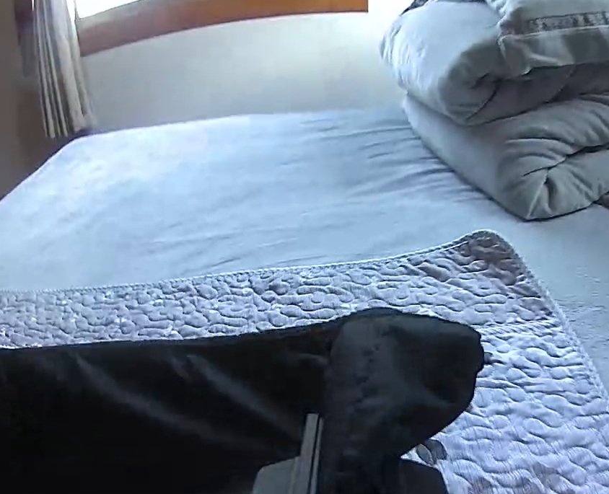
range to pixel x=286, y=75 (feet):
5.8
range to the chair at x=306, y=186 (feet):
Not found
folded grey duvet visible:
True
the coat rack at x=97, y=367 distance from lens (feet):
No coat rack visible
